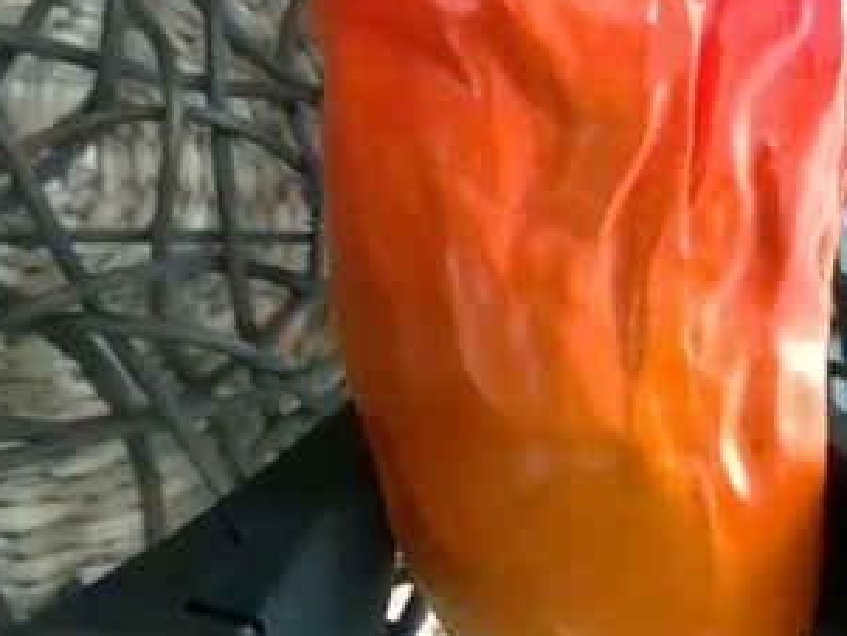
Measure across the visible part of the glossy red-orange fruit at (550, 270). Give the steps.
Physical span ≈ 4.4 cm
Opposite edges: (330, 270), (834, 270)
Span in the image = 834 - 330 = 504 px
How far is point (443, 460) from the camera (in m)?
0.08
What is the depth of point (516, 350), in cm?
7.3
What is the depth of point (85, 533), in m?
0.15
